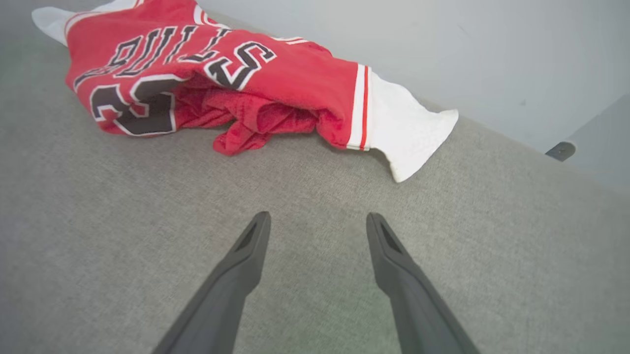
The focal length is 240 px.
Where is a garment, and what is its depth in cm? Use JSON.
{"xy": [171, 73], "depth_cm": 15.4}
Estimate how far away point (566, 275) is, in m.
0.198
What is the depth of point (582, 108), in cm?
37.4
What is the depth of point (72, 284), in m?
0.154
